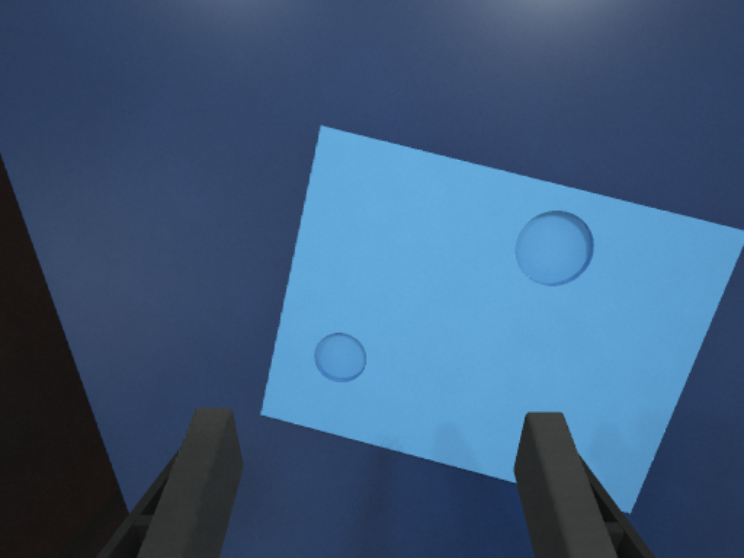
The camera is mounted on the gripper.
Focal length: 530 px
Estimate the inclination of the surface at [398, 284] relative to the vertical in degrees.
90 deg
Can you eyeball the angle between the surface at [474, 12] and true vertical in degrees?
90 deg
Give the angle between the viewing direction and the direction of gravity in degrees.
14 deg
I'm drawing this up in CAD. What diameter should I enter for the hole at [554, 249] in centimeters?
3.4 cm
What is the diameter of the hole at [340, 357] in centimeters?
2.5 cm
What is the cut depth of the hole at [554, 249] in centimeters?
0.6 cm
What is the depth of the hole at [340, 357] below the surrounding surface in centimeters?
0.5 cm
